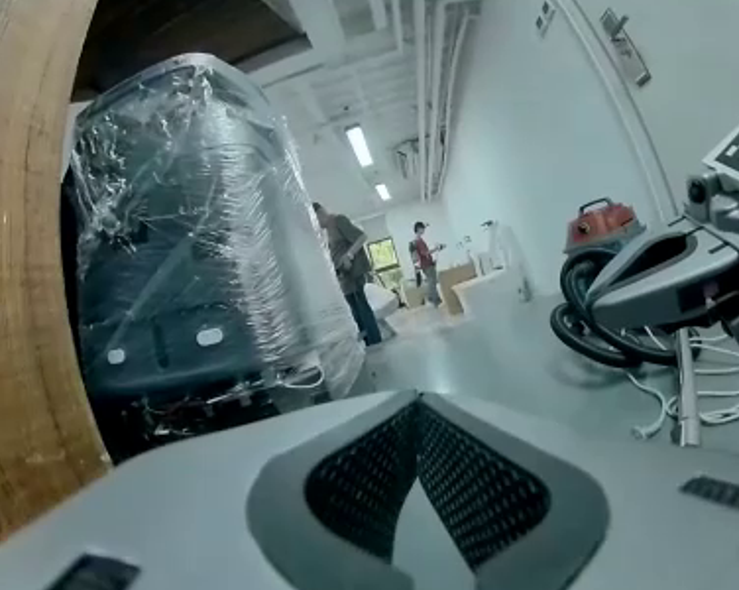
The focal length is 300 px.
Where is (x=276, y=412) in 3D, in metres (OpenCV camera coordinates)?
(-0.197, 0.245, 0.613)

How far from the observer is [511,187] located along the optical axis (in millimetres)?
2362

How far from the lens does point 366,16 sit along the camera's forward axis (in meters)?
1.884

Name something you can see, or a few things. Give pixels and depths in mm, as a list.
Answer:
- plastic-wrapped machine (201,246): 560 mm
- vacuum (602,223): 808 mm

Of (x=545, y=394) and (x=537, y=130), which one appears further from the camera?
(x=537, y=130)

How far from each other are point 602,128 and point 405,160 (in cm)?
358.2

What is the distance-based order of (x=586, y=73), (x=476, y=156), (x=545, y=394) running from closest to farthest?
(x=545, y=394), (x=586, y=73), (x=476, y=156)

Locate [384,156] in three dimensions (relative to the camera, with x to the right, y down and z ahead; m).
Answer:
(0.186, -2.117, 4.238)

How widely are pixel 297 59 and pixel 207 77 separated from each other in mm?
2092

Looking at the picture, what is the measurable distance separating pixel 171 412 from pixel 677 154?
5.413 feet

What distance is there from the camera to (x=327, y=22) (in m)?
1.665

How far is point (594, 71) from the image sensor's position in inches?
33.42

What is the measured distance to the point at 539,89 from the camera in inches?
52.52

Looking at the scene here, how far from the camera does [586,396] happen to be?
60.3 centimetres

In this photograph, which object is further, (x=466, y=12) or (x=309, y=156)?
(x=309, y=156)

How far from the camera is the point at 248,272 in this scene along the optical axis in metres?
0.578

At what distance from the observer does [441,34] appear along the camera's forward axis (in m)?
1.812

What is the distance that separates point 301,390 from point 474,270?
3.677m
